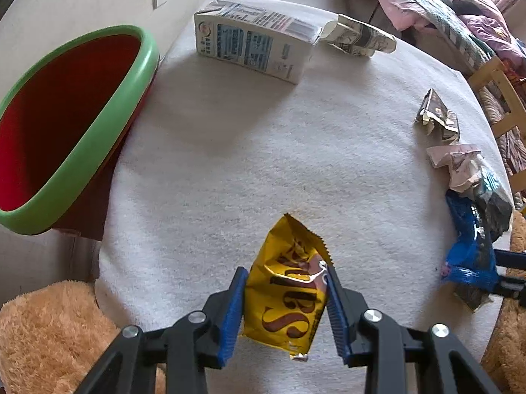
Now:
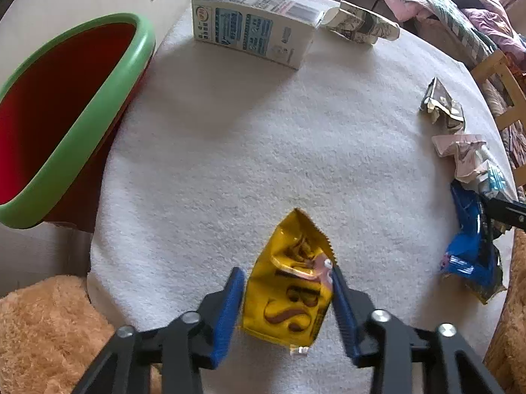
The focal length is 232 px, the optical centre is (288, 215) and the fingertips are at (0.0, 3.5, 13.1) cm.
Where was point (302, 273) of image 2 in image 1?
[297, 280]
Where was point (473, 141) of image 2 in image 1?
[468, 151]
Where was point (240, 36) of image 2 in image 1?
[241, 51]
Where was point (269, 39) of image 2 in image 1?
[269, 55]
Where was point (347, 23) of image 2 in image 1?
[345, 37]
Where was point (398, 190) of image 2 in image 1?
[392, 202]
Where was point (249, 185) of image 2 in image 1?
[250, 198]
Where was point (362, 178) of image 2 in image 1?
[357, 191]
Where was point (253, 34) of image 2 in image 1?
[253, 50]
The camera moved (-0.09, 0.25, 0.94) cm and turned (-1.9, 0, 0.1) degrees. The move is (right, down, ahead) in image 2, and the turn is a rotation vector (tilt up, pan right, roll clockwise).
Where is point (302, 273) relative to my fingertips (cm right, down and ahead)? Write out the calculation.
Match in image 1: (297, 280)
Lens distortion: small
Without the rotation = (297, 280) rotated by (1.9, 0, -0.1) degrees = (297, 272)
Disparity in x = 297 - 302 = -5 px, too small to triangulate
Depth ≈ 10.3 cm
Right of the camera = (x - centre x) × depth / focal length = (302 - 288) × 10.3 / 232 = 0.6 cm
Down from the camera = (y - centre y) × depth / focal length = (273 - 215) × 10.3 / 232 = 2.6 cm
Offset = (right, down, depth) - fingertips = (0.6, 2.6, 10.3) - (0.0, 3.5, 13.1) = (0.6, -0.9, -2.8) cm
Would the fingertips close on that exact spot? maybe
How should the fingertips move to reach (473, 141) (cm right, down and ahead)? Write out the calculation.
Match in image 1: (468, 151)
Lens distortion: too large to triangulate
Depth ≈ 18.3 cm
Right of the camera ≈ 20.4 cm
Down from the camera ≈ -8.2 cm
Offset = (right, down, depth) - fingertips = (20.4, -8.2, 18.3) - (0.0, 3.5, 13.1) = (20.4, -11.7, 5.2) cm
Would the fingertips close on that exact spot? no
